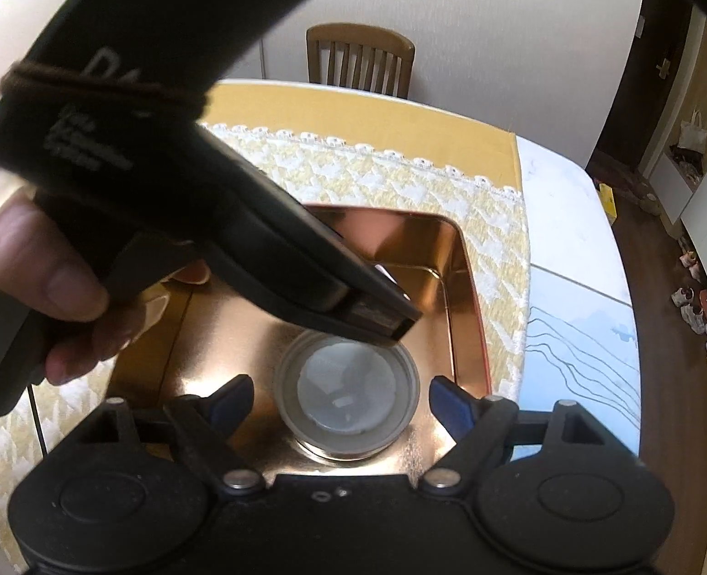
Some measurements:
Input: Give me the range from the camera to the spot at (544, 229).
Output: Approximately 309 millimetres.
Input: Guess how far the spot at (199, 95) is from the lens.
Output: Approximately 62 millimetres.
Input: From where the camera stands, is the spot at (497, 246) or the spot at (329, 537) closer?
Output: The spot at (329, 537).
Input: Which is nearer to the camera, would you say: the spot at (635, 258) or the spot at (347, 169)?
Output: The spot at (347, 169).
